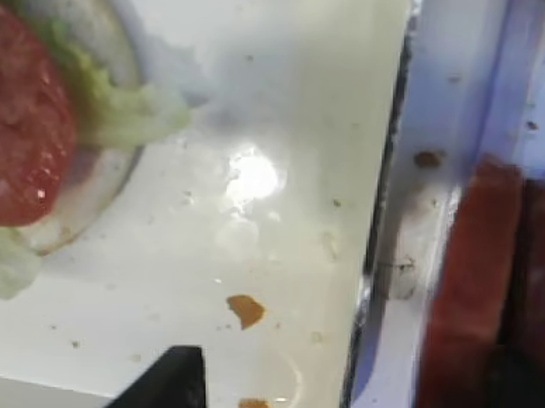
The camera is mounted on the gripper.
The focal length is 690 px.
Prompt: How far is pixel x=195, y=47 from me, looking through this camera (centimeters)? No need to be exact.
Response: 18 centimeters

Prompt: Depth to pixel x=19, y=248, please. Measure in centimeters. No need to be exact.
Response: 19 centimeters

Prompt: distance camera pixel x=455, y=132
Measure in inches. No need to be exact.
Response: 7 inches

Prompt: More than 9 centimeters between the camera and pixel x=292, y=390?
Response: yes

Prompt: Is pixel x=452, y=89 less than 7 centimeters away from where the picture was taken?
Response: no

